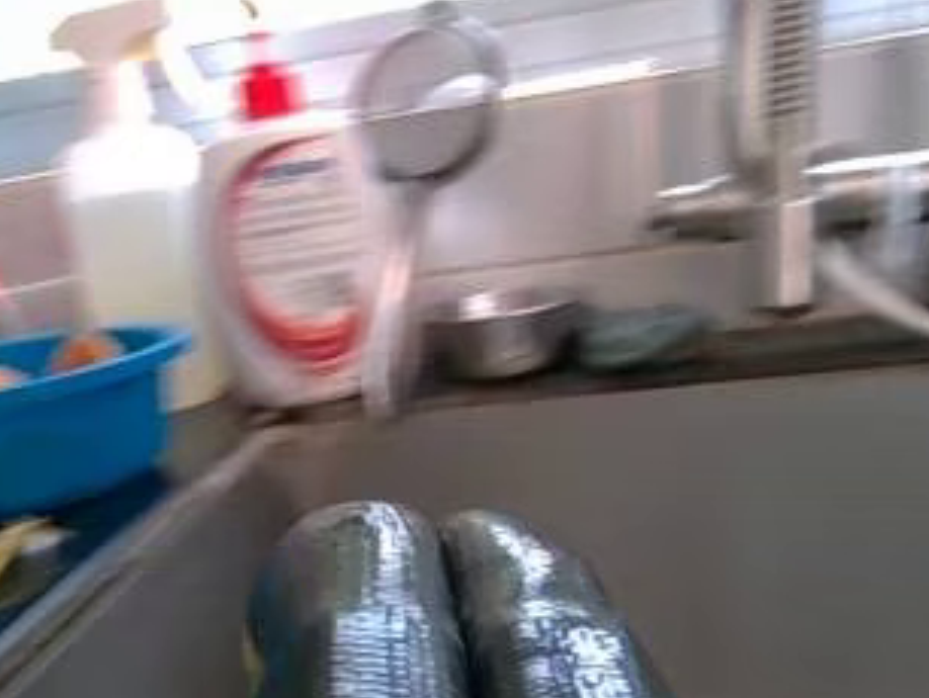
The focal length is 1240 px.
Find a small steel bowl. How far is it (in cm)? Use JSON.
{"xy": [490, 332], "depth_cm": 57.6}
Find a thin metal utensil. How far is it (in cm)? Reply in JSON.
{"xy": [429, 95], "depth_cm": 59.5}
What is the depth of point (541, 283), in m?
0.619
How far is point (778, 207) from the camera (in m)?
0.386
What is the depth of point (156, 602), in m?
0.446
